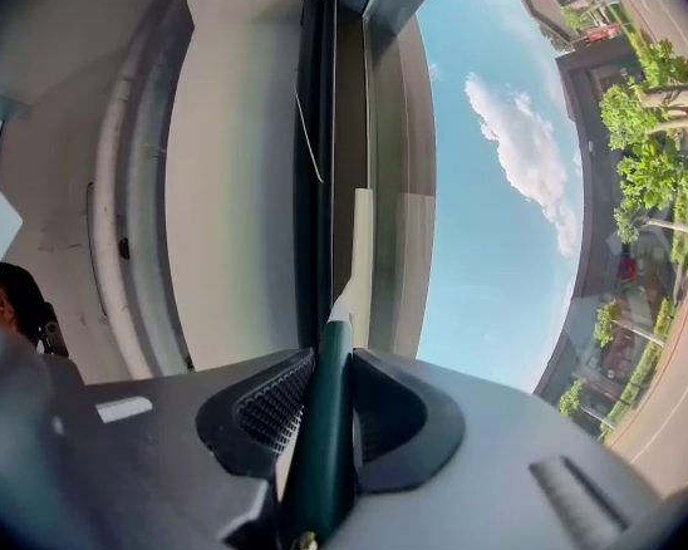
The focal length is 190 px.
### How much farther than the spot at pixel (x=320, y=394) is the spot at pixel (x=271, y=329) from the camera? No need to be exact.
approximately 11 in

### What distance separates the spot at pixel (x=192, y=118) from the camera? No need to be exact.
approximately 9 in

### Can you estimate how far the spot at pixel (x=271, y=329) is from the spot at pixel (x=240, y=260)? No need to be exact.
approximately 6 in

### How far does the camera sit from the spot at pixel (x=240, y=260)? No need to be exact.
approximately 12 in

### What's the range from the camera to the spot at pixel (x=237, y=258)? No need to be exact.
approximately 12 in

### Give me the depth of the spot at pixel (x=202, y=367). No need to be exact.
approximately 13 in

